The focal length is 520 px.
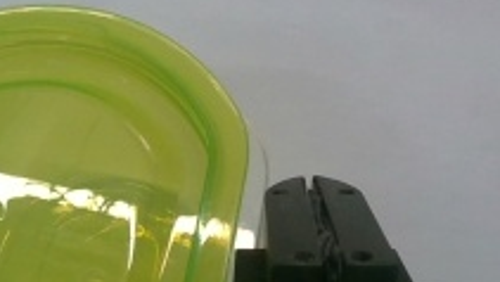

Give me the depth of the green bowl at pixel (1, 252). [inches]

about 5.9 inches

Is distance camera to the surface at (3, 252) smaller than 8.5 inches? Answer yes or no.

yes

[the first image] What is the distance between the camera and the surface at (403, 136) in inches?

about 6.6 inches

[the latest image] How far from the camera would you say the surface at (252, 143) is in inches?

about 6.8 inches

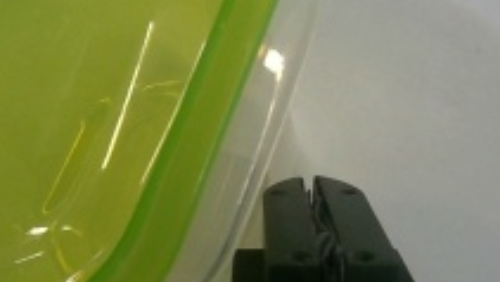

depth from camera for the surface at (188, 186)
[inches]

about 5.0 inches

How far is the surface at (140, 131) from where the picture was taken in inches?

about 5.9 inches

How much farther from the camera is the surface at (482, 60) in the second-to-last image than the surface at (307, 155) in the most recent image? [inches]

1.9 inches

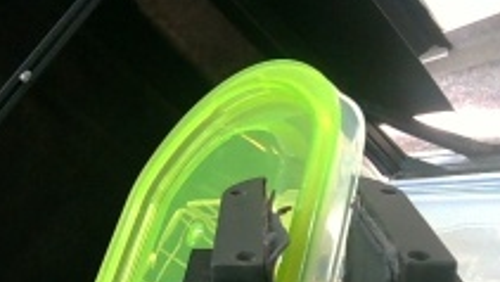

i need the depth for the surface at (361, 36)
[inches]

about 57.9 inches

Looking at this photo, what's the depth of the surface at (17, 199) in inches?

about 45.8 inches

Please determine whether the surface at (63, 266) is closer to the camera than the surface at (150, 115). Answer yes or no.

yes

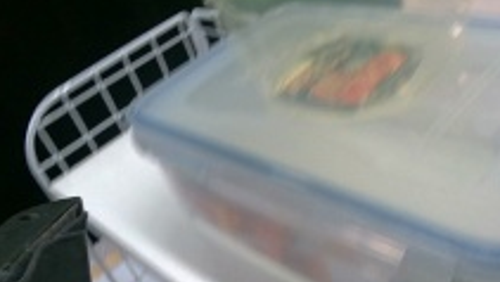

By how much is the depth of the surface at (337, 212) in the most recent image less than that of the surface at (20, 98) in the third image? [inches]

38.8 inches

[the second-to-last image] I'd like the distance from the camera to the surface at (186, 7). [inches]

about 58.2 inches

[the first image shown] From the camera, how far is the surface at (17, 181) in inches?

about 6.5 inches

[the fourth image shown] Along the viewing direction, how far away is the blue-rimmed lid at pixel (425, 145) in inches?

about 6.5 inches

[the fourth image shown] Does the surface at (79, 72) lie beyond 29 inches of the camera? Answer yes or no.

yes

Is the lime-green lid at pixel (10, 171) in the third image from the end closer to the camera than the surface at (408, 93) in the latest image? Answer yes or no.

yes

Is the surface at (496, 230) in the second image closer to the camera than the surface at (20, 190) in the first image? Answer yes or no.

yes

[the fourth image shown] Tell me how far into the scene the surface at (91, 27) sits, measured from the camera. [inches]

about 52.0 inches

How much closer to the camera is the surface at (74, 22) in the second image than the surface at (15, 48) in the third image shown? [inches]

38.8 inches

